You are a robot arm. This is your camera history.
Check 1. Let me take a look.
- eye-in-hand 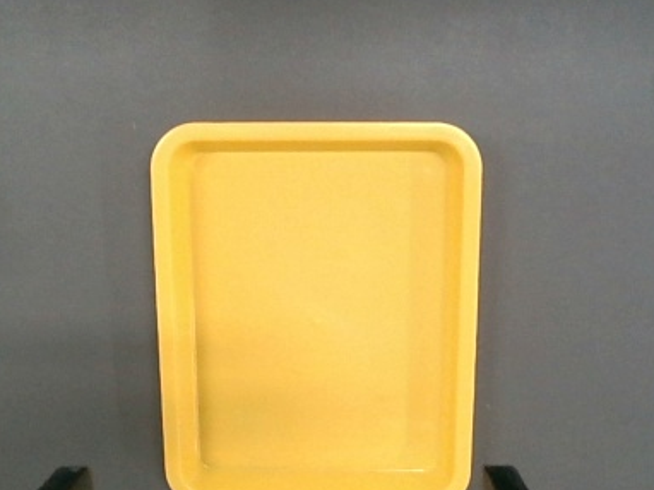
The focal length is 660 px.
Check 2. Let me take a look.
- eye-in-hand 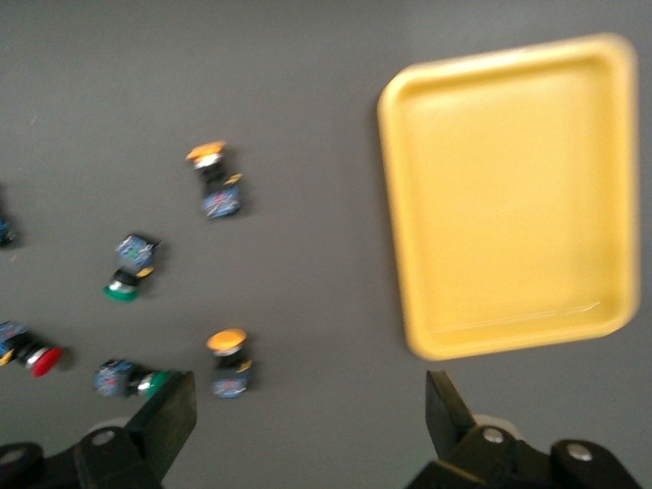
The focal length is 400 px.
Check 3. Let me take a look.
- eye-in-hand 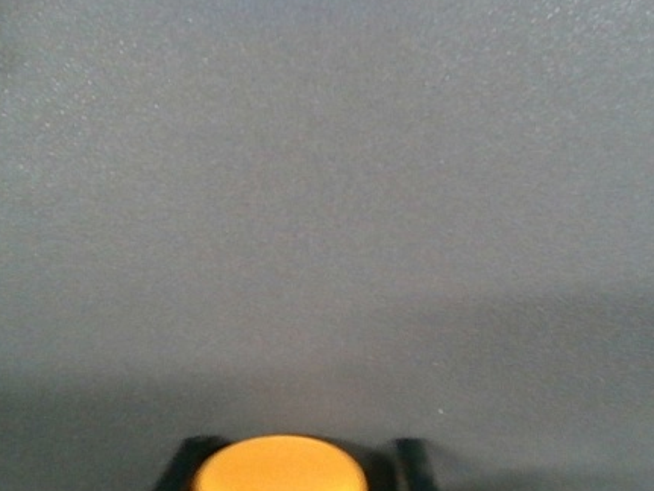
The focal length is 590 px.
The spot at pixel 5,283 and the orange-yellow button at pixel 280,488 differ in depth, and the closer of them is the orange-yellow button at pixel 280,488.
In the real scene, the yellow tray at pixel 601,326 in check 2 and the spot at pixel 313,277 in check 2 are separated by 354 millimetres, point to point.
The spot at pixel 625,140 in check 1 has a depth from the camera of 553 millimetres.
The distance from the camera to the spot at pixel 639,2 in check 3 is 143 millimetres.
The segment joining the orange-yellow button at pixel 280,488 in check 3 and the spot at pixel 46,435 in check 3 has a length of 72 millimetres.
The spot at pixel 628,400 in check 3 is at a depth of 151 millimetres.
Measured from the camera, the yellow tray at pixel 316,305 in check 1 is 577 millimetres away.
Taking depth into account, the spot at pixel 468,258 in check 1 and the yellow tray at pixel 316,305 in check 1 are 136 millimetres apart.
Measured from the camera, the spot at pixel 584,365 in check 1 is 583 millimetres away.
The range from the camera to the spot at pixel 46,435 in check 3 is 157 millimetres.
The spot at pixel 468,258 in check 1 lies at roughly 545 millimetres from the camera.
